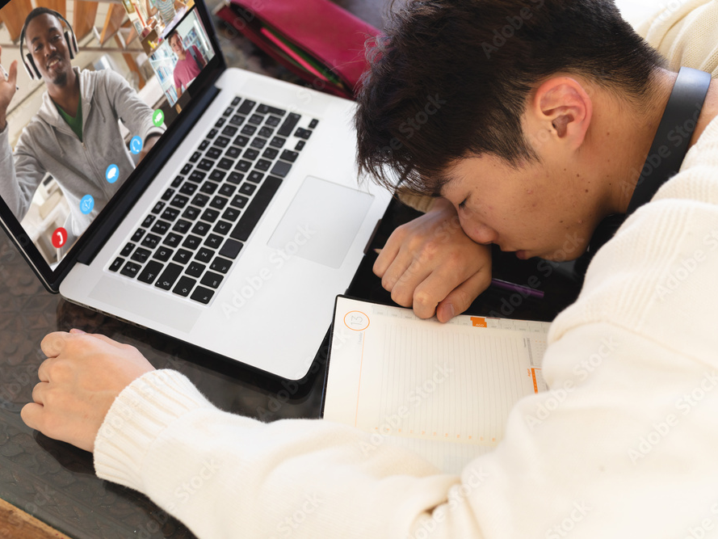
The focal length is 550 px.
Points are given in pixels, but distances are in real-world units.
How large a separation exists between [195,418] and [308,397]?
0.14 m

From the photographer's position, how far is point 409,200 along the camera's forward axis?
842 mm

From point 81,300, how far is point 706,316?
2.30 feet

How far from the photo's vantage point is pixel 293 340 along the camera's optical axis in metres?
0.68

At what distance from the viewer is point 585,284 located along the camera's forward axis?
1.79 ft

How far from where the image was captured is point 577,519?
44 cm

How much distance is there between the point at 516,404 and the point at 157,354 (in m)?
0.45

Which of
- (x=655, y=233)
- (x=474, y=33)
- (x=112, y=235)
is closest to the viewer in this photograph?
(x=655, y=233)

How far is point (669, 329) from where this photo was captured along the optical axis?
0.45 metres

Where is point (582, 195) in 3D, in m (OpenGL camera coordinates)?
(0.29, 0.09, -0.71)

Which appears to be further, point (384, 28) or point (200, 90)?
point (200, 90)

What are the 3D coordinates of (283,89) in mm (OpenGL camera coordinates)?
(-132, 315, -957)

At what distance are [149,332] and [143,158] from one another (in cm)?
28

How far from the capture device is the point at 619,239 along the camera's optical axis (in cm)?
51

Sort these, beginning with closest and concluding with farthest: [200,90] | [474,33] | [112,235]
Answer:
[474,33], [112,235], [200,90]

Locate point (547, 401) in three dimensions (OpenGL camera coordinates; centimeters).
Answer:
(16, -11, -48)

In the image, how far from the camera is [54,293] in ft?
2.47

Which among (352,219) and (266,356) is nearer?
(266,356)

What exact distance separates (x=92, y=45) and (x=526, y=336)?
26.2 inches

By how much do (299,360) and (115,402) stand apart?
0.68 ft

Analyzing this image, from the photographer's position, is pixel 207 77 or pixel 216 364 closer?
pixel 216 364

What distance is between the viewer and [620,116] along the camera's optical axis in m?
0.68

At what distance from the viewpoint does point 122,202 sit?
0.80 m
